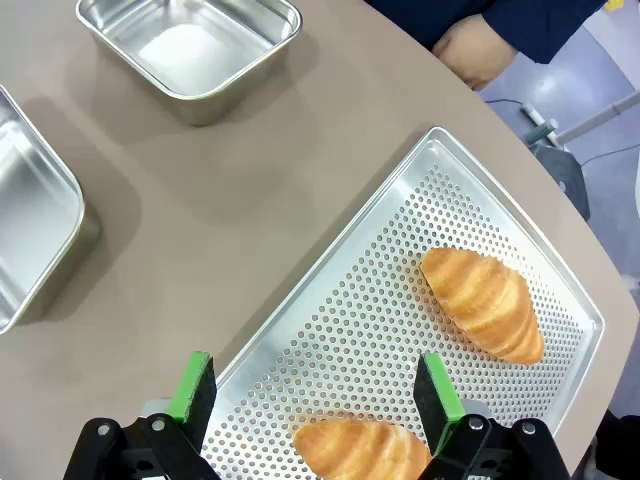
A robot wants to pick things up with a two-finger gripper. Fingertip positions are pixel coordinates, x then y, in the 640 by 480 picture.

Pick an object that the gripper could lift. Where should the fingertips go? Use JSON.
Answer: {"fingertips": [[455, 343], [503, 258]]}

